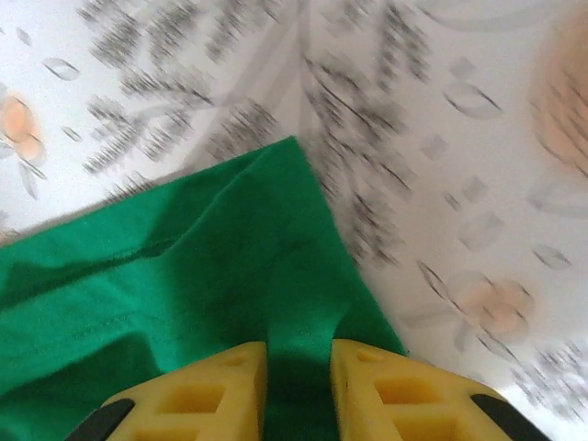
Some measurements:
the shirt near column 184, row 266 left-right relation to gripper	Left.
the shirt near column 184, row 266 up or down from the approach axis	Up.
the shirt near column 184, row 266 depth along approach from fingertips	10 millimeters.
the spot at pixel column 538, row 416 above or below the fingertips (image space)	Below.
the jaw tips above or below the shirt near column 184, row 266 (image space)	Below.
